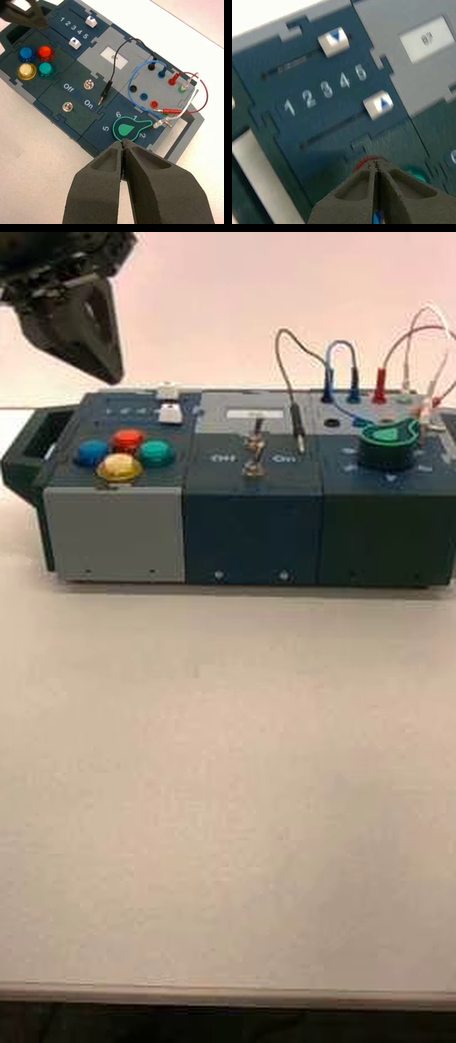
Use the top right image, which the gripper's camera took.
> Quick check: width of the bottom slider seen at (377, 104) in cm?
About 2.1 cm
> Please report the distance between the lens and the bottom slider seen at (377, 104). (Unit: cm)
About 19.6 cm
